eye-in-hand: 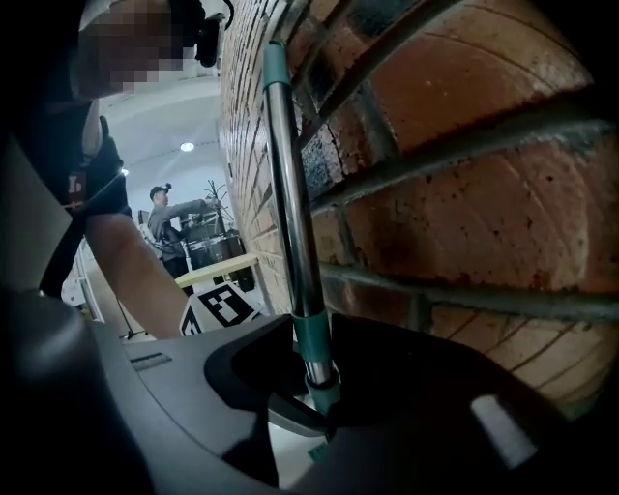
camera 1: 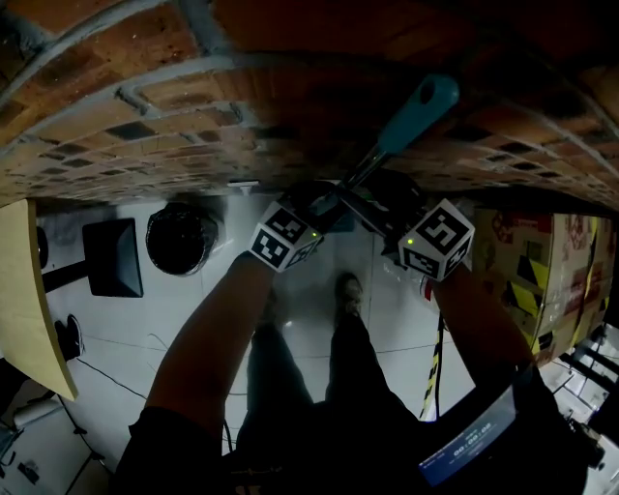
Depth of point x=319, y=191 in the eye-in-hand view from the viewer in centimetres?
11.9 centimeters
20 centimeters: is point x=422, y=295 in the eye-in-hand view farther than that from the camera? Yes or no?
no
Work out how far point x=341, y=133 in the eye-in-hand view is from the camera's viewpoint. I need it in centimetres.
7.7 centimeters
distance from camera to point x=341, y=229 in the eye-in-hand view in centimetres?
10.8 centimeters
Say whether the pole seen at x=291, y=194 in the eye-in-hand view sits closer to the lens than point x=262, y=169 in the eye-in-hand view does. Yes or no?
yes
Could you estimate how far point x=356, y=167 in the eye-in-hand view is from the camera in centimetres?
7.9 centimeters
